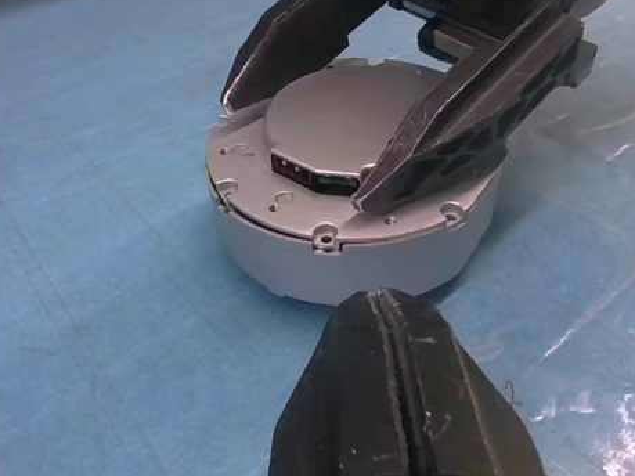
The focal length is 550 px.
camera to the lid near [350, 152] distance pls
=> 15.2 cm
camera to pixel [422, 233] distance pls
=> 14.2 cm
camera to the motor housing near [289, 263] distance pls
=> 15.0 cm
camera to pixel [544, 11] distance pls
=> 14.0 cm
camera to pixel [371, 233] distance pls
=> 14.1 cm
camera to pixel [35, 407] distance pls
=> 15.0 cm
